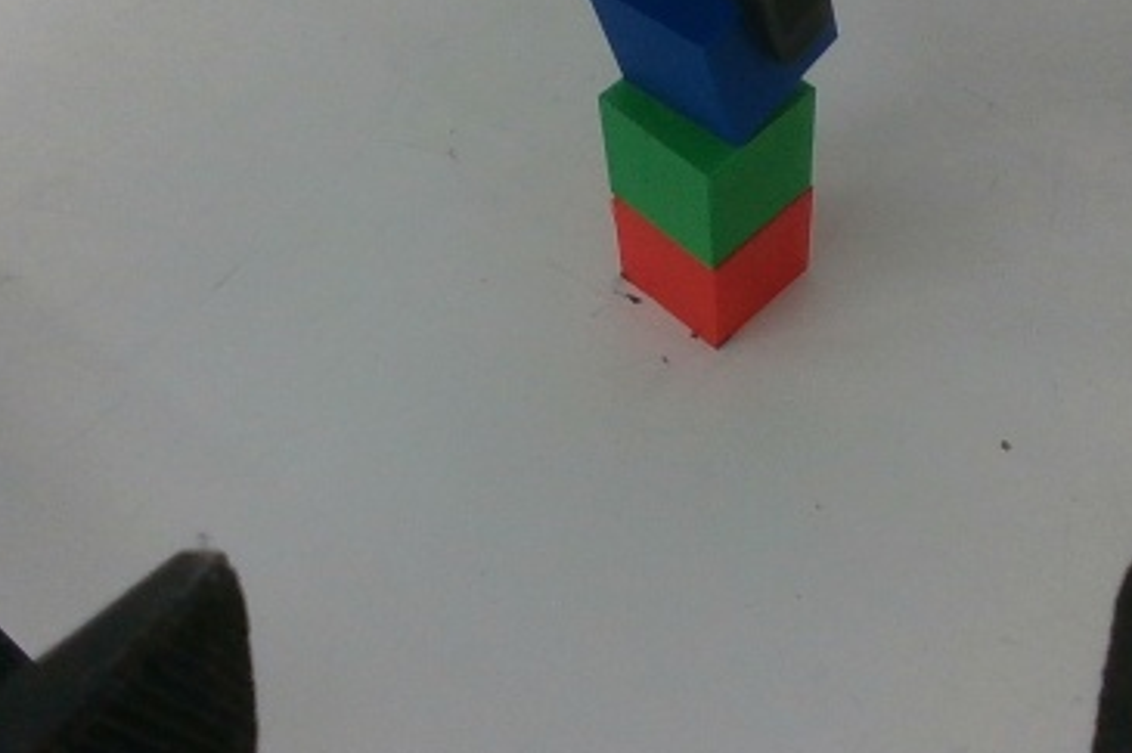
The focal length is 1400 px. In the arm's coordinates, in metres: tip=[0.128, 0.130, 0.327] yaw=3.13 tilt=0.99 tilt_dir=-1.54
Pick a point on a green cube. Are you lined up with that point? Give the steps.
Green cube: at (708, 165)
Spot straight below the gripper: below the picture
Error right in the picture ≈ 0.013 m
Error up in the picture ≈ 0.237 m
Picture right, in the arm's axes = (cos(yaw), sin(yaw)) = (cos(3.13), sin(3.13)) = (-1.000, 0.012)
Picture up, in the arm's axes = (-sin(yaw), cos(yaw)) = (-0.012, -1.000)
Move = error right × picture right + error up × picture up = 0.013 × (-1.000, 0.012) + 0.237 × (-0.012, -1.000) = (-0.016, -0.237) m
Goal = tip + move = (0.128, 0.130) + (-0.016, -0.237) = (0.112, -0.107) m
Distance to move = √((-0.016)² + (-0.237)²) = 0.238 m
Lined up (within 0.02 m)? 0.238 ≥ 0.02, so no
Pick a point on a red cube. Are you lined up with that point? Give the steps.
Red cube: at (708, 280)
Spot straight below the gripper: below the picture
Error right in the picture ≈ 0.013 m
Error up in the picture ≈ 0.238 m
Picture right, in the arm's axes = (cos(yaw), sin(yaw)) = (cos(3.13), sin(3.13)) = (-1.000, 0.012)
Picture up, in the arm's axes = (-sin(yaw), cos(yaw)) = (-0.012, -1.000)
Move = error right × picture right + error up × picture up = 0.013 × (-1.000, 0.012) + 0.238 × (-0.012, -1.000) = (-0.016, -0.238) m
Goal = tip + move = (0.128, 0.130) + (-0.016, -0.238) = (0.112, -0.108) m
Distance to move = √((-0.016)² + (-0.238)²) = 0.239 m
Lined up (within 0.02 m)? 0.239 ≥ 0.02, so no
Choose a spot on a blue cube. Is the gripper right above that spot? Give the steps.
Blue cube: at (708, 29)
Spot straight below the gripper: below the picture
Error right in the picture ≈ 0.013 m
Error up in the picture ≈ 0.238 m
Picture right, in the arm's axes = (cos(yaw), sin(yaw)) = (cos(3.13), sin(3.13)) = (-1.000, 0.012)
Picture up, in the arm's axes = (-sin(yaw), cos(yaw)) = (-0.012, -1.000)
Move = error right × picture right + error up × picture up = 0.013 × (-1.000, 0.012) + 0.238 × (-0.012, -1.000) = (-0.016, -0.238) m
Goal = tip + move = (0.128, 0.130) + (-0.016, -0.238) = (0.112, -0.108) m
Distance to move = √((-0.016)² + (-0.238)²) = 0.239 m
Lined up (within 0.02 m)? 0.239 ≥ 0.02, so no
